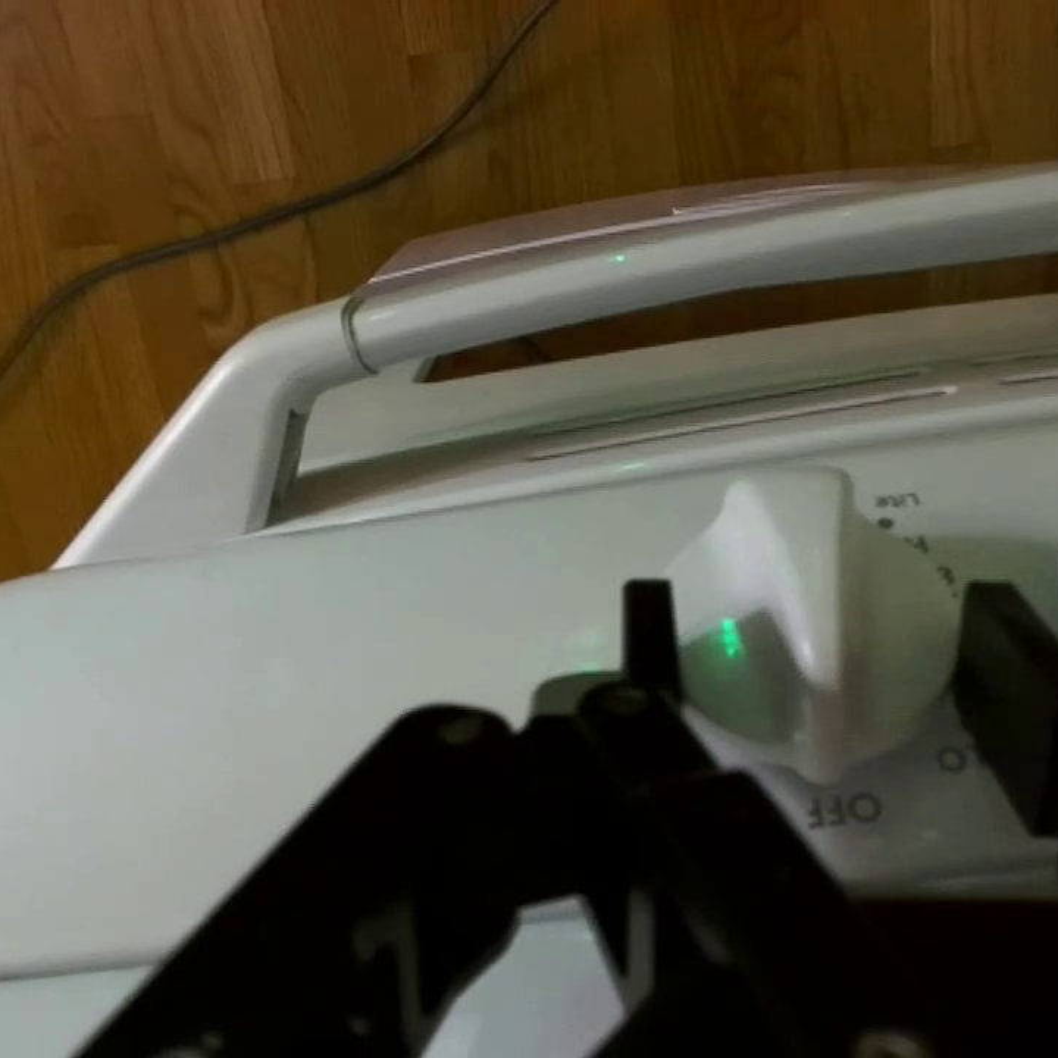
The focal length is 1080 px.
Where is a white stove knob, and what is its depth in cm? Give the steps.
Pixel: (814, 604)
Edge pixels: (706, 529), (908, 738)
Apparent size = √((908 − 706)² + (738 − 529)²) = 291 px
Physical size ≈ 4.6 cm
Depth = focal length × physical size / apparent size = 1080 × 4.6 / 291 = 17.1 cm
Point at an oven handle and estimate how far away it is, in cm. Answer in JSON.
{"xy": [187, 501], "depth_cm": 25.9}
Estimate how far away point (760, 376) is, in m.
0.32
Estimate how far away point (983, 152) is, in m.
1.00
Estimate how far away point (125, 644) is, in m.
0.20
